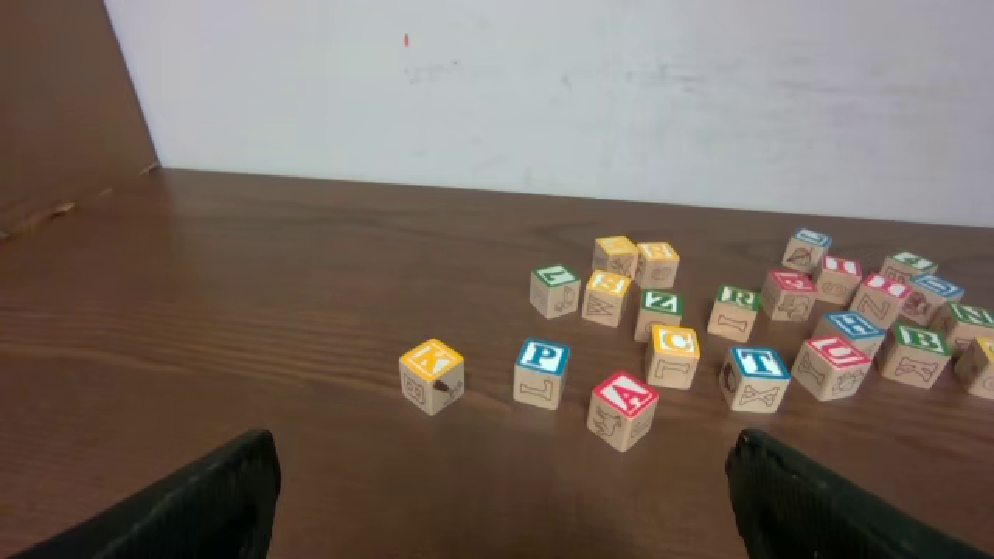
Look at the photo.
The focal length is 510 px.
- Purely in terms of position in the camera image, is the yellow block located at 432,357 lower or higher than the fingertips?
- higher
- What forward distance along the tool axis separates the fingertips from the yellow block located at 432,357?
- 19.2 centimeters
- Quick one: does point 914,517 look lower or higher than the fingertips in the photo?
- lower
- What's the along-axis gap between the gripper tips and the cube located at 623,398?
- 16.2 centimeters
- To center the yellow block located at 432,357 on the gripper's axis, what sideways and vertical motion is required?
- left: 4.2 centimeters; down: 11.1 centimeters
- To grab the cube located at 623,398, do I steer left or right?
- right
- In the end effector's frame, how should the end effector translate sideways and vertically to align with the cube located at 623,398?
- right: 7.2 centimeters; down: 11.8 centimeters
